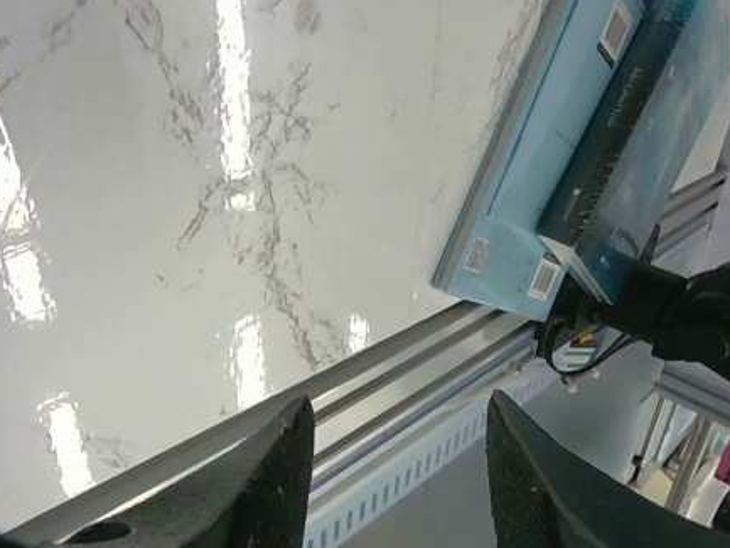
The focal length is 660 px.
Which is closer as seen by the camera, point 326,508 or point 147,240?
point 147,240

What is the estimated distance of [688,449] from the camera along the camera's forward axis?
1323mm

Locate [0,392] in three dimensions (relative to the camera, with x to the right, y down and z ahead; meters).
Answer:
(-0.119, 0.039, 0.221)

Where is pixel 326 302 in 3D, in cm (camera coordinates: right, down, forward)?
(-1.8, 1.4, 32.3)

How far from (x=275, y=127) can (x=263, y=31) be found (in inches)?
1.39

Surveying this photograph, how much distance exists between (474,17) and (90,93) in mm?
193

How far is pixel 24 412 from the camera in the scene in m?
0.229

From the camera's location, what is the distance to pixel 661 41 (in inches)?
16.14

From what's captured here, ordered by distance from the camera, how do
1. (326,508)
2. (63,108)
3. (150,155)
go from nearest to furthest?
(63,108) < (150,155) < (326,508)

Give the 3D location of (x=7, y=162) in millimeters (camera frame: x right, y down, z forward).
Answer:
(-103, -32, 199)

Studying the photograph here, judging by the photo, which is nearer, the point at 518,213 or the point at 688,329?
the point at 518,213

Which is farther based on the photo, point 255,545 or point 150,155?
point 150,155

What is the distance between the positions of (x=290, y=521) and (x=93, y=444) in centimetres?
16.8

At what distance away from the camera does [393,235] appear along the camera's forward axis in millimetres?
343

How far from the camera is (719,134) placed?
0.675m

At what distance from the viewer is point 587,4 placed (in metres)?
0.374

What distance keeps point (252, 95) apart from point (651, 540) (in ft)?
0.717

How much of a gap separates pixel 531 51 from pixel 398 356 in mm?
188

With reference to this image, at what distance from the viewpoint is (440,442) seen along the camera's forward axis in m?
0.462

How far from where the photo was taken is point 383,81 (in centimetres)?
29.8

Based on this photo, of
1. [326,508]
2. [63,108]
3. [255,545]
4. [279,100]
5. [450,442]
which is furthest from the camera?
[450,442]

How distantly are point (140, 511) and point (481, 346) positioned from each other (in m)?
0.393

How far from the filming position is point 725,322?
467 millimetres
